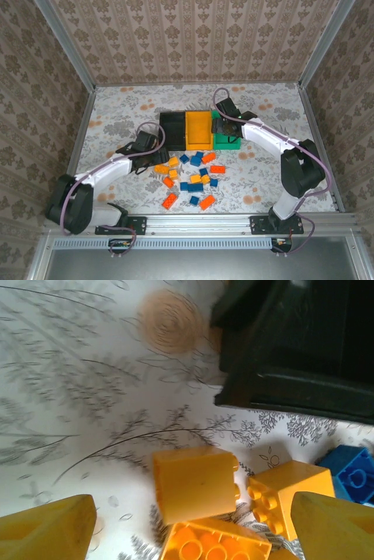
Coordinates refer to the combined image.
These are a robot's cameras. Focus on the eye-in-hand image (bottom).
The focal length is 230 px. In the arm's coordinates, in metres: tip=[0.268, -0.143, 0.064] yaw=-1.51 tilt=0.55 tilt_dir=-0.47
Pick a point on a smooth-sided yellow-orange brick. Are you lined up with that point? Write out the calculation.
Smooth-sided yellow-orange brick: pixel (192, 481)
Going straight down, the gripper lands at: (181, 491)
Error right in the picture ≈ 0.006 m
Error up in the picture ≈ 0.005 m
Picture right, in the arm's axes = (cos(yaw), sin(yaw)) = (cos(-1.51), sin(-1.51)) = (0.061, -0.998)
Picture up, in the arm's axes = (-sin(yaw), cos(yaw)) = (0.998, 0.061)
Move = error right * picture right + error up * picture up = 0.006 * (0.061, -0.998) + 0.005 * (0.998, 0.061) = (0.005, -0.006) m
Target = tip + move = (0.268, -0.143) + (0.005, -0.006) = (0.273, -0.149) m
Length of the move = sqrt(0.005^2 + (-0.006)^2) = 0.008 m
Lined up (within 0.02 m)? 0.008 < 0.02, so yes
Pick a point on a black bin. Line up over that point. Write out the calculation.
Black bin: pixel (303, 344)
Going straight down, the gripper lands at: (181, 491)
Error right in the picture ≈ 0.100 m
Error up in the picture ≈ 0.089 m
Picture right, in the arm's axes = (cos(yaw), sin(yaw)) = (cos(-1.51), sin(-1.51)) = (0.061, -0.998)
Picture up, in the arm's axes = (-sin(yaw), cos(yaw)) = (0.998, 0.061)
Move = error right * picture right + error up * picture up = 0.100 * (0.061, -0.998) + 0.089 * (0.998, 0.061) = (0.095, -0.094) m
Target = tip + move = (0.268, -0.143) + (0.095, -0.094) = (0.363, -0.237) m
Length of the move = sqrt(0.095^2 + (-0.094)^2) = 0.134 m
Lined up already (within 0.02 m)? 0.134 >= 0.02, so no
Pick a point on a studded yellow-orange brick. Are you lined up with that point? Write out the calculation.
Studded yellow-orange brick: pixel (283, 492)
Going straight down, the gripper lands at: (181, 491)
Error right in the picture ≈ 0.060 m
Error up in the picture ≈ -0.007 m
Picture right, in the arm's axes = (cos(yaw), sin(yaw)) = (cos(-1.51), sin(-1.51)) = (0.061, -0.998)
Picture up, in the arm's axes = (-sin(yaw), cos(yaw)) = (0.998, 0.061)
Move = error right * picture right + error up * picture up = 0.060 * (0.061, -0.998) + (-0.007) * (0.998, 0.061) = (-0.003, -0.060) m
Target = tip + move = (0.268, -0.143) + (-0.003, -0.060) = (0.265, -0.203) m
Length of the move = sqrt((-0.003)^2 + (-0.060)^2) = 0.060 m
Lined up (within 0.02 m)? 0.060 >= 0.02, so no
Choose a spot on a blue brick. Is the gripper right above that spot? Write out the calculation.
Blue brick: pixel (354, 468)
Going straight down, the gripper lands at: (181, 491)
Error right in the picture ≈ 0.125 m
Error up in the picture ≈ -0.001 m
Picture right, in the arm's axes = (cos(yaw), sin(yaw)) = (cos(-1.51), sin(-1.51)) = (0.061, -0.998)
Picture up, in the arm's axes = (-sin(yaw), cos(yaw)) = (0.998, 0.061)
Move = error right * picture right + error up * picture up = 0.125 * (0.061, -0.998) + (-0.001) * (0.998, 0.061) = (0.007, -0.125) m
Target = tip + move = (0.268, -0.143) + (0.007, -0.125) = (0.275, -0.268) m
Length of the move = sqrt(0.007^2 + (-0.125)^2) = 0.125 m
Lined up (within 0.02 m)? 0.125 >= 0.02, so no
